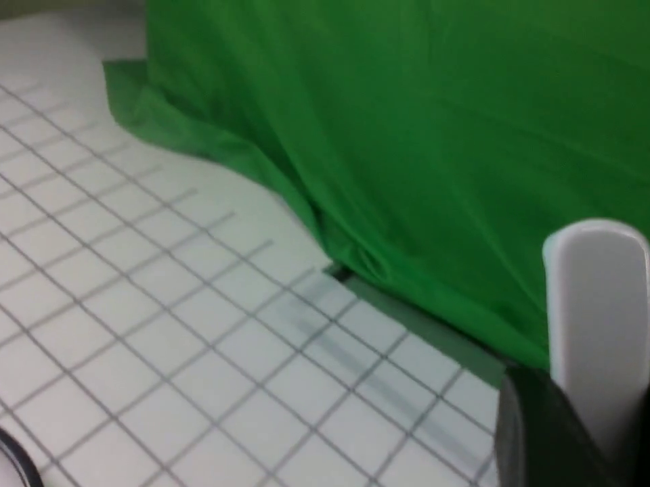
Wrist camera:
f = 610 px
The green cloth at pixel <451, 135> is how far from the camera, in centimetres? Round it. About 45 centimetres from the camera.
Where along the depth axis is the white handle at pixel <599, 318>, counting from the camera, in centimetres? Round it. The camera is 10 centimetres from the white handle at pixel <599, 318>.
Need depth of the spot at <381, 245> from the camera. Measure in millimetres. Roughly 517 millimetres from the viewpoint.
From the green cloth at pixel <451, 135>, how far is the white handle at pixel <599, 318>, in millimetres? I'd say 359 millimetres.
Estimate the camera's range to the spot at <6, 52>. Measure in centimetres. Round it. About 72 centimetres from the camera.
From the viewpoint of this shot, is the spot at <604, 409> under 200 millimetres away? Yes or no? yes
